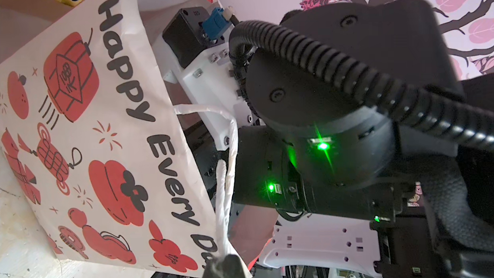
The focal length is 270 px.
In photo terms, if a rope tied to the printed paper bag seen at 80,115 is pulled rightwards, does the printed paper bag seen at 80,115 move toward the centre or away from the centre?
Toward the centre.

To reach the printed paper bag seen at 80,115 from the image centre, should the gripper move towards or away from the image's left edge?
Towards.

